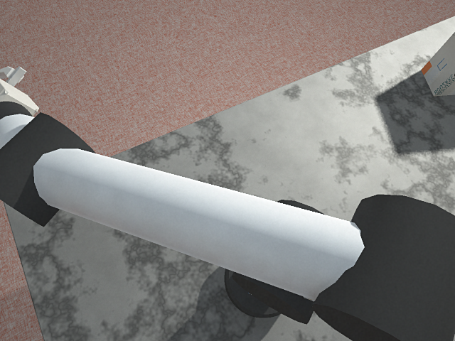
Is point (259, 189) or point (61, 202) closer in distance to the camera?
point (61, 202)

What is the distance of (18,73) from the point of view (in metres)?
0.416

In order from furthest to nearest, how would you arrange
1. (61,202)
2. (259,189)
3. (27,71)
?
(27,71)
(259,189)
(61,202)

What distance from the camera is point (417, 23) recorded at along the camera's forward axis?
2071 mm

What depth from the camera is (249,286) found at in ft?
0.949

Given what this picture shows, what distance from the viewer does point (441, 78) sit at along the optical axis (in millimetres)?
604

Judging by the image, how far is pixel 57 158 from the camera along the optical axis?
28.6 centimetres

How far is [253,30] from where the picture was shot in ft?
6.341

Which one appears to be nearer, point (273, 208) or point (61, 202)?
point (273, 208)

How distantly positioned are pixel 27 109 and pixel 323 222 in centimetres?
37.2

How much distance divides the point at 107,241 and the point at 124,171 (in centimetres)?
23.8

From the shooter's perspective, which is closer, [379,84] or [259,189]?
[259,189]

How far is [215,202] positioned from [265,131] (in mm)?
350

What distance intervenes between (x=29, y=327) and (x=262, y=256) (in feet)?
4.450

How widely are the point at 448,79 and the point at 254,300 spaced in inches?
20.74

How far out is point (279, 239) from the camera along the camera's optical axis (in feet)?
0.698

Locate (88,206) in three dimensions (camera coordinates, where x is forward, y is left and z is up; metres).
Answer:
(0.268, 0.115, -0.030)

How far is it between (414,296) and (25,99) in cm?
44.2

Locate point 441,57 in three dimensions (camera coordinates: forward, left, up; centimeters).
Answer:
(59.8, -39.8, 21.0)

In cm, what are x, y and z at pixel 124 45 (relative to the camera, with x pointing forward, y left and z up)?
(180.6, 57.5, 69.9)

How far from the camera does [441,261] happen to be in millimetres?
184

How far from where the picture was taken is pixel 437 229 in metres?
0.191

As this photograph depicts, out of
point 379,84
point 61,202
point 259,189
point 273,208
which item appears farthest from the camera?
point 379,84
